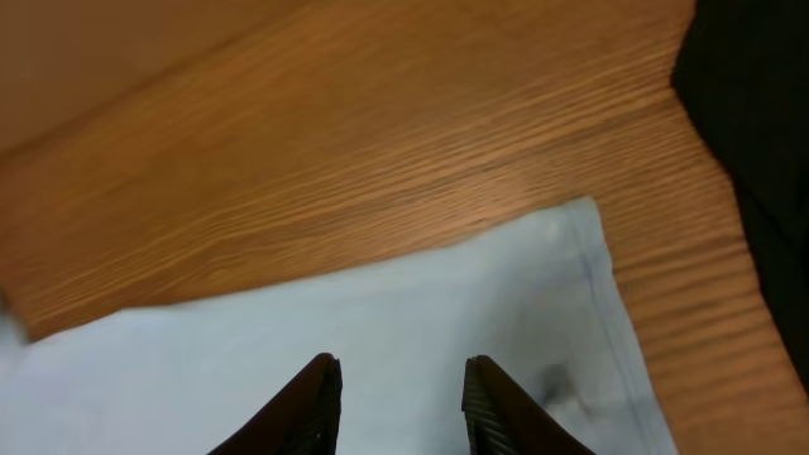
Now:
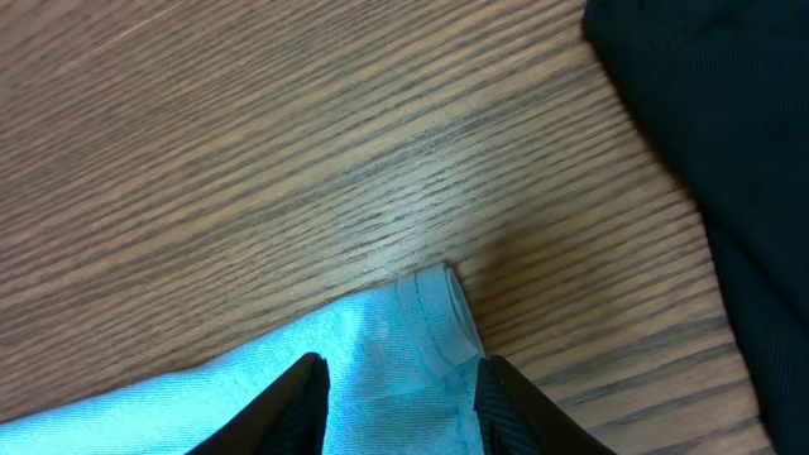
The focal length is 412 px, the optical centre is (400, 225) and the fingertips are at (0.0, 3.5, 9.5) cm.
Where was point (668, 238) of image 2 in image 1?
[712, 192]
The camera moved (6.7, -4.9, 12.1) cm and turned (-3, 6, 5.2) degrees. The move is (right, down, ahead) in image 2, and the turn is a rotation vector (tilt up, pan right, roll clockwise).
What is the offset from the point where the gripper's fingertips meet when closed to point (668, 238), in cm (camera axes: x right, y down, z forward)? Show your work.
Same point in image 1: (712, 192)
Lens distortion: small
Without the rotation = (712, 192) rotated by (3, -6, -5.2) degrees = (646, 149)
Disparity in y = 149 - 238 = -89 px
Pixels from centre = 149 - 225 = -76 px
Depth = (focal length * move down - pixels from centre * move ahead) / disparity = (412 * (-4.9) - (-76) * 12.1) / (-89) = (-2018.8 - (-919.6)) / (-89) = -1099.2 / (-89) = 12.4 cm
Right of the camera = (x - centre x) * depth / focal length = (668 - 400) * 12.4 / 412 = 8.1 cm
Down from the camera = (y - centre y) * depth / focal length = (238 - 225) * 12.4 / 412 = 0.4 cm
Offset = (right, down, depth) - fingertips = (8.1, 0.4, 12.4) - (0.0, 3.5, 9.5) = (8.1, -3.1, 2.9) cm
Between the fingers? no
